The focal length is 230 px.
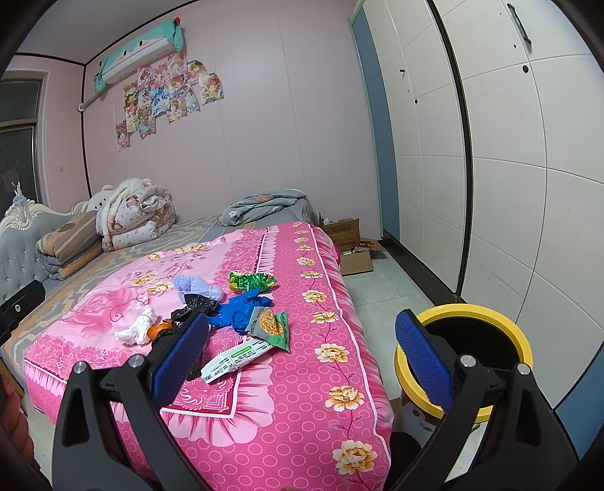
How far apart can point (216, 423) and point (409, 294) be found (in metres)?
1.370

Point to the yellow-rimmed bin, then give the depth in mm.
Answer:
(464, 314), 385 mm

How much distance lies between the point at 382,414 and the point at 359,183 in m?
1.824

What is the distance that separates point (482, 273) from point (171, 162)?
2315 millimetres

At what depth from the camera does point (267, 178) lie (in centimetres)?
183.3

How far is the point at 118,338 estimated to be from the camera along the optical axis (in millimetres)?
320

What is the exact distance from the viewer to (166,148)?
1.689 m

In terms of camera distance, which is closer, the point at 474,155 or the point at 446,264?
the point at 474,155

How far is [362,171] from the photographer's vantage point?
71.71 inches

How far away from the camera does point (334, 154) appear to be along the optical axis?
1771 millimetres

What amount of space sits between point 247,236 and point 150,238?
998 mm

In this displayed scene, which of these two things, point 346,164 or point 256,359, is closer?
point 256,359

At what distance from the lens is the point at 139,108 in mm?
1508

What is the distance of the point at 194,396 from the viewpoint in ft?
0.764

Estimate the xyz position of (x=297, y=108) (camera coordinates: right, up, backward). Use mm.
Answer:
(-45, 1096, -1631)

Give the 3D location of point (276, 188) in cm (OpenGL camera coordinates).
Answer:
(-21.7, 46.3, -186.3)

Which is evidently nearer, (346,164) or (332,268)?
(332,268)

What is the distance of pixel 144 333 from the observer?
35.3cm
